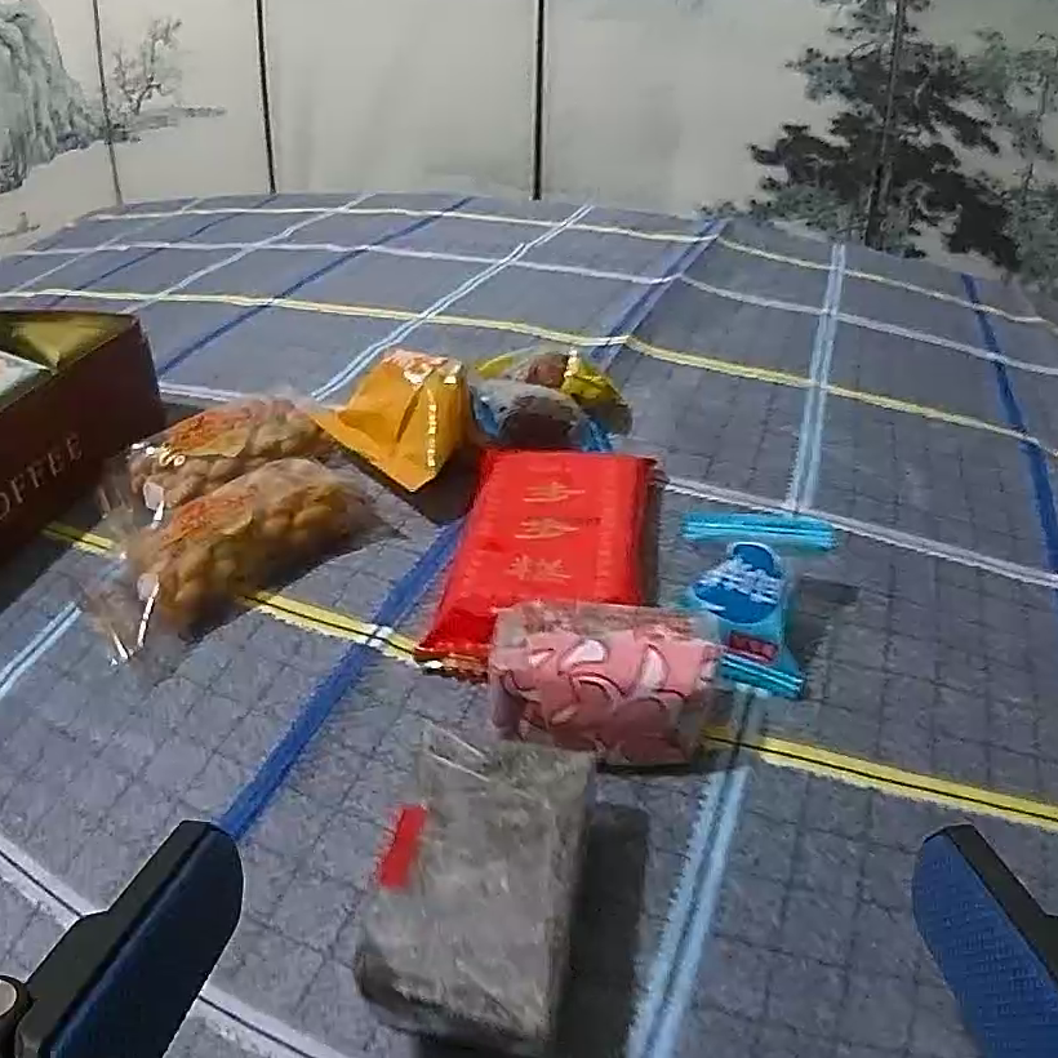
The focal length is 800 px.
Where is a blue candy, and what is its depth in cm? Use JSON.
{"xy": [748, 586], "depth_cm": 20.6}
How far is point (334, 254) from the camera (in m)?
0.491
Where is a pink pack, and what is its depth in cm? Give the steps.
Pixel: (607, 674)
Opposite edges: (487, 664), (712, 697)
Span in the image = √((712 − 487)² + (697 − 664)²) = 227 px
Actual span ≈ 5.0 cm
Depth = focal length × actual span / span in the image = 800 × 5.0 / 227 = 17.6 cm
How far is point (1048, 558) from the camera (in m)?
0.259
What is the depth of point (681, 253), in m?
0.506
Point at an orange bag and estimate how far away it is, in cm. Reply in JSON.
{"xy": [412, 414], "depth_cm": 26.4}
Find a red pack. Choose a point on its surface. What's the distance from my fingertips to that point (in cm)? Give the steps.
Where the fingertips would meet: pixel (581, 813), depth ≈ 12.9 cm
Red pack: pixel (554, 533), depth ≈ 23.8 cm
Ahead = object depth − fingertip depth = 23.8 − 12.9 = 10.9 cm
Right of the fingertips ≈ -0.7 cm
Down from the fingertips ≈ -5.5 cm
Distance = √(ahead² + right² + down²) = √(10.9² + (-0.7)² + (-5.5)²) = 12.2 cm
